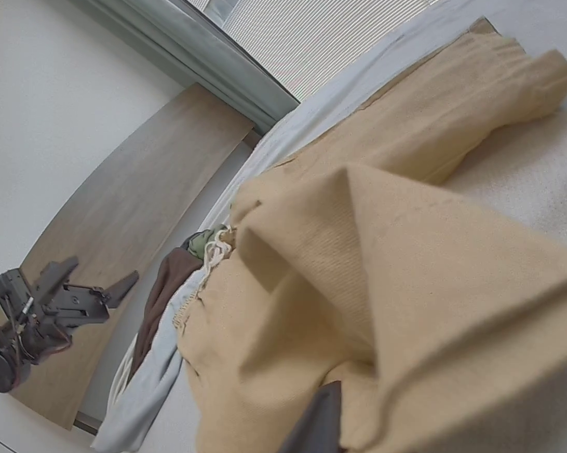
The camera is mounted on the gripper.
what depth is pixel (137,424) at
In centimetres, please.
about 32.2 centimetres
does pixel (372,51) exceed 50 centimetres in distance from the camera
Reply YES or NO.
YES
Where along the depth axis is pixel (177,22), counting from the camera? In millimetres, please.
about 1057 millimetres
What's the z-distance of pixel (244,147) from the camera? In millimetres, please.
about 1427 millimetres
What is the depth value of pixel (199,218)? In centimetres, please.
about 120.6 centimetres
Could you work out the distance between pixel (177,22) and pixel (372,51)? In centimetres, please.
about 91.7 centimetres
